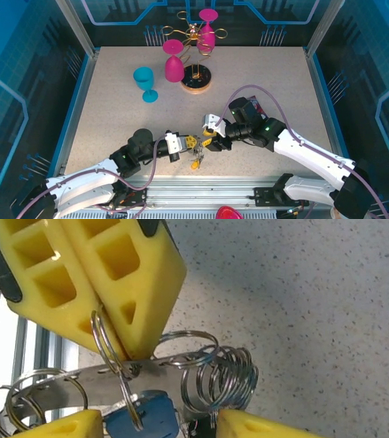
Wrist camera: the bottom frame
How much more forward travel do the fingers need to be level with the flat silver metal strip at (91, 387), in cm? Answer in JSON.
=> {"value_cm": 2.2}
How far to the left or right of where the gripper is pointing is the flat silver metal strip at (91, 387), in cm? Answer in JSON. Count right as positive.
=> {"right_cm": -2.2}
